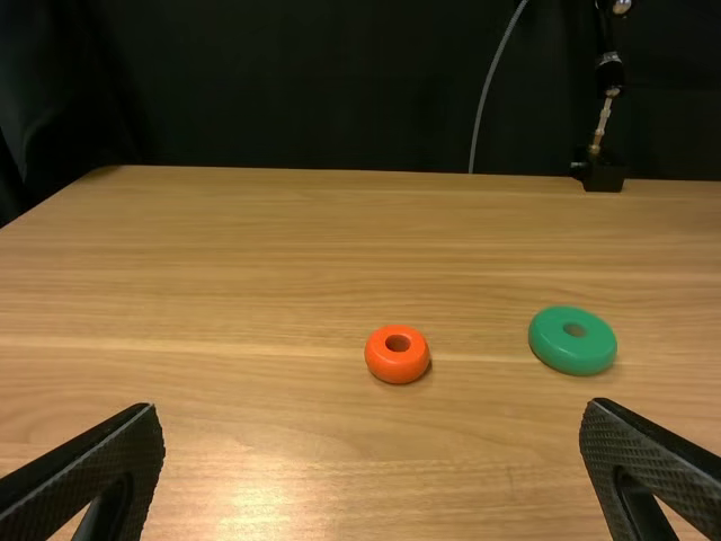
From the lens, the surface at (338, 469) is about 23.9 centimetres away.
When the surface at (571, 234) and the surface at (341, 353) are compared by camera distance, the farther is the surface at (571, 234).
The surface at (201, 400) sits 27.7 centimetres from the camera.
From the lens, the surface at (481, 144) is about 67.0 centimetres away.
